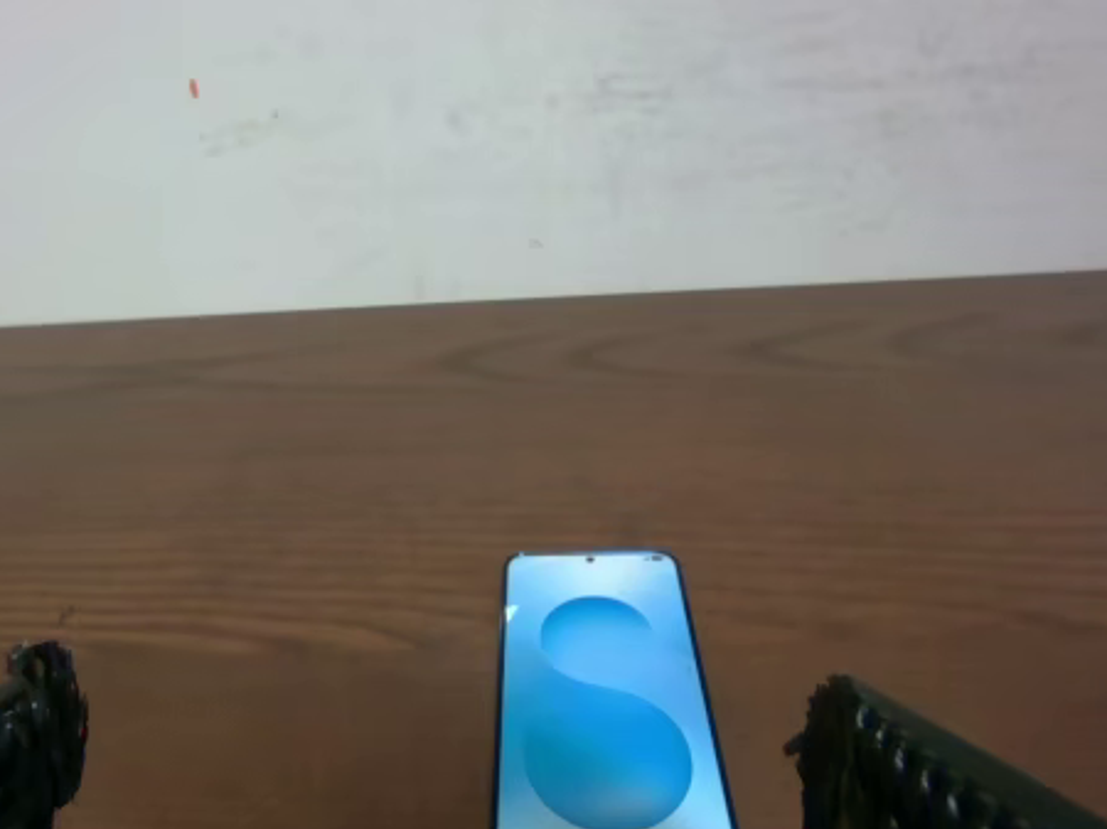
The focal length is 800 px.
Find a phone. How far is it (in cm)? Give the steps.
Position in the image: (613, 795)
Edge pixels: (500, 718), (712, 718)
Size in the image = 712 - 500 = 212 px
Actual size ≈ 7.3 cm
Distance = focal length * actual size / size in the image = 800 * 7.3 / 212 = 27.5 cm
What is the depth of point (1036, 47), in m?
0.499
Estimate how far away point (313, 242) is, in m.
0.589
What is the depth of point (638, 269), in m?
0.587
